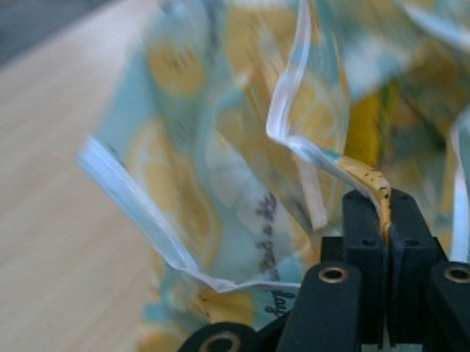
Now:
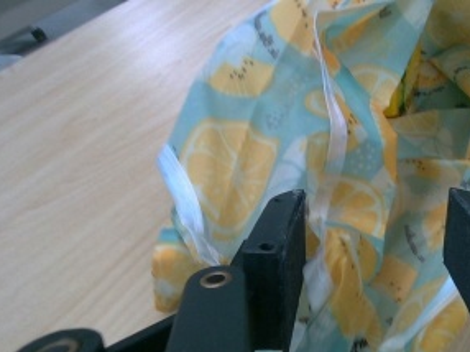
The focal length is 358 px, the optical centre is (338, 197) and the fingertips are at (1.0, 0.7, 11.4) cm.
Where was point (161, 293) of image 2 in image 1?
out of view
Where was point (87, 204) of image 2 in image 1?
[57, 260]
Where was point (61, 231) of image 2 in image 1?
[29, 292]
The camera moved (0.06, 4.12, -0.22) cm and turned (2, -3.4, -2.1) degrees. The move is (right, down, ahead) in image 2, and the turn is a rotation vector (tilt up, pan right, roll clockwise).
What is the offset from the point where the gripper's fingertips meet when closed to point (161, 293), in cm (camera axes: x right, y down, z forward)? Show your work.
Same point in image 1: out of view, so can't triangulate
Depth ≈ 19.5 cm
Right of the camera = (x − centre x) × depth / focal length = (161 − 338) × 19.5 / 358 = -9.6 cm
Down from the camera = (y − centre y) × depth / focal length = (293 − 197) × 19.5 / 358 = 5.2 cm
From the fingertips = (right, down, depth) − fingertips = (-9.6, 5.2, 19.5) − (1.0, 0.7, 11.4) = (-10.6, 4.5, 8.1) cm
Would closing now pinch that exact spot? no
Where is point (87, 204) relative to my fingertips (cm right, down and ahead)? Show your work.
Same point in image 1: (57, 260)
Lens distortion: small
With the camera's turn undone = (57, 260) rotated by (-2, 3.4, 2.1) degrees = (86, 260)
Disparity in y = 260 − 204 = 56 px
Pixels from centre = 260 − 197 = 63 px
Depth = (focal length × move down − pixels from centre × move ahead) / disparity = (358 × 4.12 − 63 × (-0.22)) / 56 = (1474.96 − (-13.86)) / 56 = 1488.82 / 56 = 26.6 cm
Right of the camera ≈ -18.8 cm
Down from the camera ≈ 0.5 cm
From the fingertips = (right, down, depth) − fingertips = (-18.8, 0.5, 26.6) − (1.0, 0.7, 11.4) = (-19.8, -0.2, 15.2) cm
Would closing now pinch that exact spot? no
